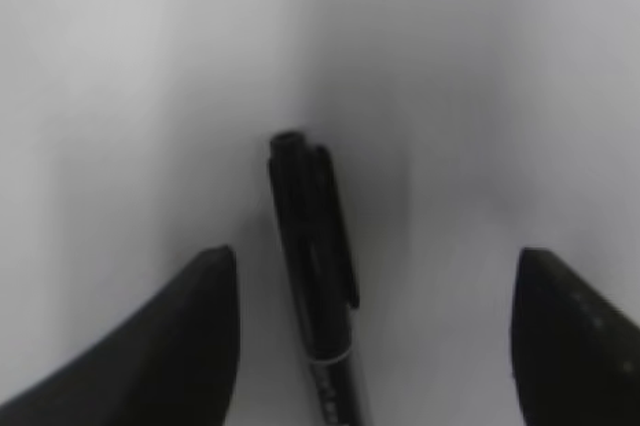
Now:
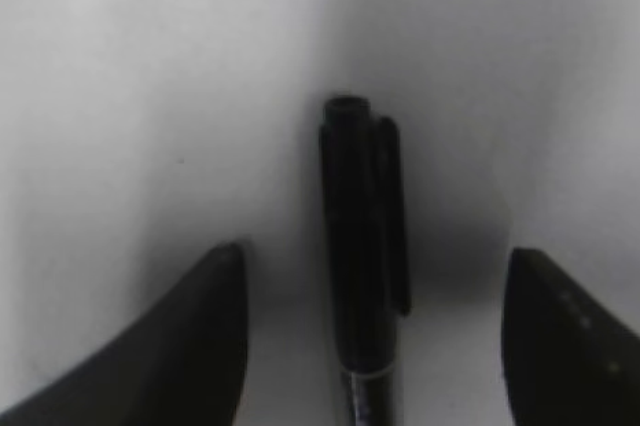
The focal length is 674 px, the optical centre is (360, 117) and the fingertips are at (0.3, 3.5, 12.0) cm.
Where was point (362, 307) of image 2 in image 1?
[316, 302]
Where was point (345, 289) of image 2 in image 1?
[301, 287]
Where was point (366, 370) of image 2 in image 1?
[324, 357]
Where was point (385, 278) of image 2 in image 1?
[333, 276]
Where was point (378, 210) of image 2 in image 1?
[321, 221]
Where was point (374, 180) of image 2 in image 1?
[315, 196]
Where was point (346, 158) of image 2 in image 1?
[290, 180]
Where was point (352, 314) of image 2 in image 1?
[308, 308]
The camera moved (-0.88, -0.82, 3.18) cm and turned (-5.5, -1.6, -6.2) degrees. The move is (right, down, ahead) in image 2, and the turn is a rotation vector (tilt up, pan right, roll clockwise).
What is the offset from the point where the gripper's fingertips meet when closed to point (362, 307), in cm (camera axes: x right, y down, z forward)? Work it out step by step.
Match in image 1: (316, 302)
Lens distortion: small
Corrected for the turn = (316, 302) rotated by (5.5, 1.6, 6.2) degrees = (320, 229)
Disparity in y = 229 − 307 = -78 px
Pixels from centre = 229 − 117 = 112 px
Depth = (focal length × move down − pixels from centre × move ahead) ÷ disparity = (674 × (-0.82) − 112 × 3.18) ÷ (-78) = (-552.68 − 356.16) ÷ (-78) = -908.84 ÷ (-78) = 11.7 cm
Right of the camera = (x − centre x) × depth ÷ focal length = (362 − 360) × 11.7 ÷ 674 = 0.0 cm
Down from the camera = (y − centre y) × depth ÷ focal length = (307 − 117) × 11.7 ÷ 674 = 3.3 cm
Offset = (right, down, depth) − fingertips = (0.0, 3.3, 11.7) − (0.3, 3.5, 12.0) = (-0.3, -0.2, -0.3) cm
Between the fingers? yes
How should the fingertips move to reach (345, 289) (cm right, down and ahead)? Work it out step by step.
Match in image 1: (301, 287)
Lens distortion: small
Corrected for the turn = (301, 287) rotated by (5.5, 1.6, 6.2) degrees = (307, 213)
Disparity in y = 213 − 289 = -76 px
Pixels from centre = 213 − 117 = 96 px
Depth = (focal length × move down − pixels from centre × move ahead) ÷ disparity = (674 × (-0.82) − 96 × 3.18) ÷ (-76) = (-552.68 − 305.28) ÷ (-76) = -857.96 ÷ (-76) = 11.3 cm
Right of the camera = (x − centre x) × depth ÷ focal length = (345 − 360) × 11.3 ÷ 674 = -0.3 cm
Down from the camera = (y − centre y) × depth ÷ focal length = (289 − 117) × 11.3 ÷ 674 = 2.9 cm
Offset = (right, down, depth) − fingertips = (-0.3, 2.9, 11.3) − (0.3, 3.5, 12.0) = (-0.6, -0.6, -0.7) cm
Between the fingers? yes
